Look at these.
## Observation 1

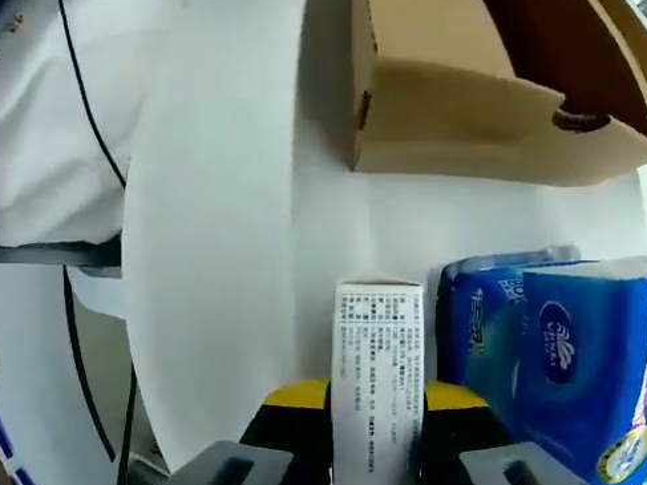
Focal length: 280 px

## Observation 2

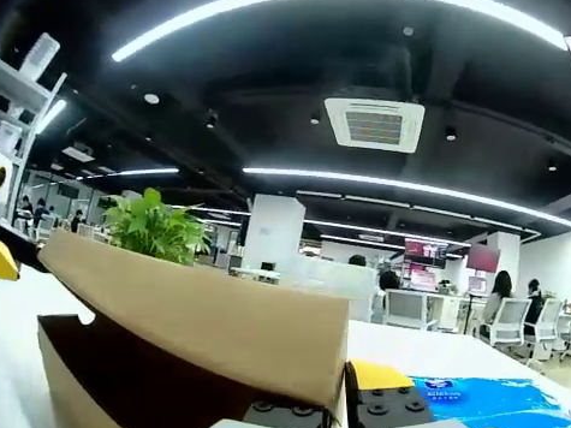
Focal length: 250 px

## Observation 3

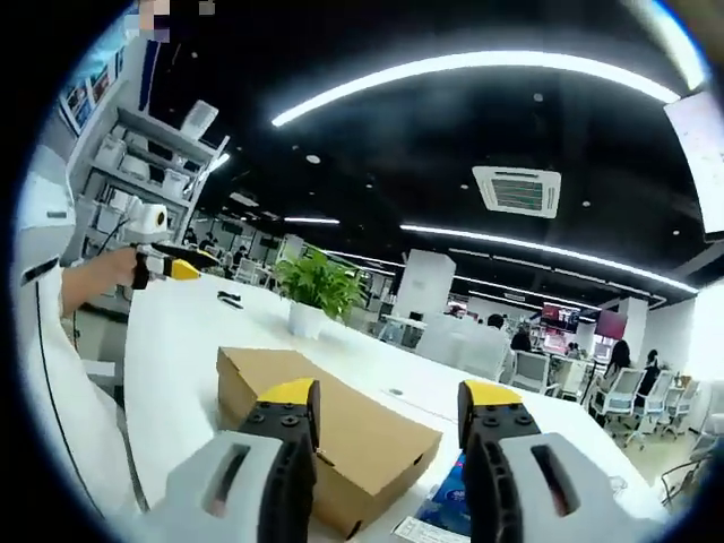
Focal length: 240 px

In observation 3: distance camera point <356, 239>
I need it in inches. 215.7
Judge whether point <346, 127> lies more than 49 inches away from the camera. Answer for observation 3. Yep.
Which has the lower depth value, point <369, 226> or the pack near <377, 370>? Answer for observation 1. pack near <377, 370>
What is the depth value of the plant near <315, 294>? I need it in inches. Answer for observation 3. 32.8
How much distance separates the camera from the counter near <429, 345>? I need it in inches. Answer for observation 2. 24.4
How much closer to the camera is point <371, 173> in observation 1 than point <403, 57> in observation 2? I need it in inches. 60.0
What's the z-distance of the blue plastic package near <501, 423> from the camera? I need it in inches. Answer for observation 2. 2.3
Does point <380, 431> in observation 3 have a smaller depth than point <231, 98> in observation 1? Nope.
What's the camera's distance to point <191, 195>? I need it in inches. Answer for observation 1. 6.2
